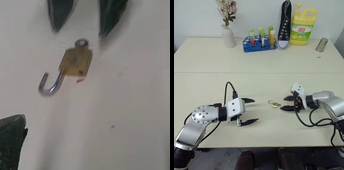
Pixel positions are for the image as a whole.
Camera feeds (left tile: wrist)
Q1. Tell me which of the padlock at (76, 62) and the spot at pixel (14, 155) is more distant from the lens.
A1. padlock at (76, 62)

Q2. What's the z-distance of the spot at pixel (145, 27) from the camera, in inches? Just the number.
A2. 8.4

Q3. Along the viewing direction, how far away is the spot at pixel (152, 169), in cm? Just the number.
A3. 13.8

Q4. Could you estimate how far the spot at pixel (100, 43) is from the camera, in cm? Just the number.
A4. 21.5

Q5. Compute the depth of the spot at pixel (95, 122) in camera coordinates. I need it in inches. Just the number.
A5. 6.6

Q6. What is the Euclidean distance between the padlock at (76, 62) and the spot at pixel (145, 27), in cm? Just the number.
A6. 6.8

